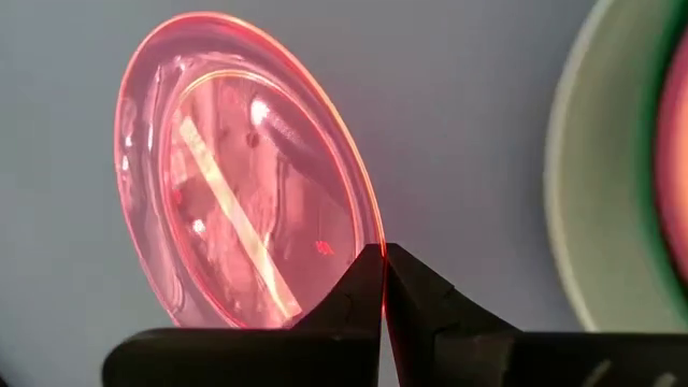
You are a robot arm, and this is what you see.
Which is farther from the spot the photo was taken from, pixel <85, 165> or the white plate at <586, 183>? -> Pixel <85, 165>
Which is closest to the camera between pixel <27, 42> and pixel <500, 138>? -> Pixel <500, 138>
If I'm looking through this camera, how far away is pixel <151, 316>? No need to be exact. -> Approx. 23 centimeters
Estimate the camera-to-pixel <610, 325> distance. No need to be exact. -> Approx. 13 centimeters
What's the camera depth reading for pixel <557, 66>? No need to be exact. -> Approx. 15 centimeters
